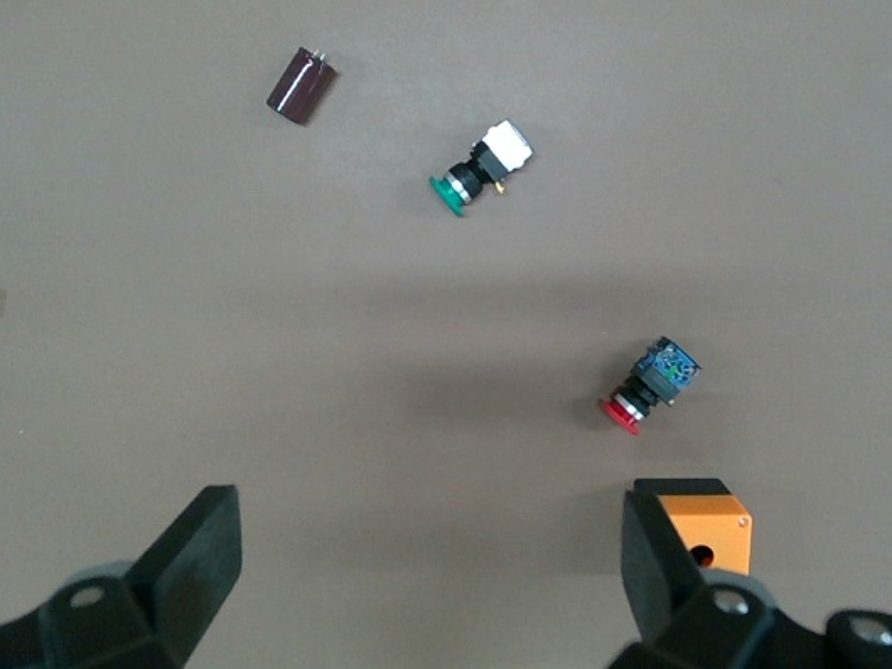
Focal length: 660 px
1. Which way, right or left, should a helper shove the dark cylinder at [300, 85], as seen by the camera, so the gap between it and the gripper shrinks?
right
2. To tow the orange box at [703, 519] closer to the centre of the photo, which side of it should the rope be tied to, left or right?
left
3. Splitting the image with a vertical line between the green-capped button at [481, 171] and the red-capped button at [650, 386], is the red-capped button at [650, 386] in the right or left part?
right
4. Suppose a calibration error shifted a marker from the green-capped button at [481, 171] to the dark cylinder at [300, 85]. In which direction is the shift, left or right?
left
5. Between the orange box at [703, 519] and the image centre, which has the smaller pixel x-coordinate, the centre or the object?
the centre
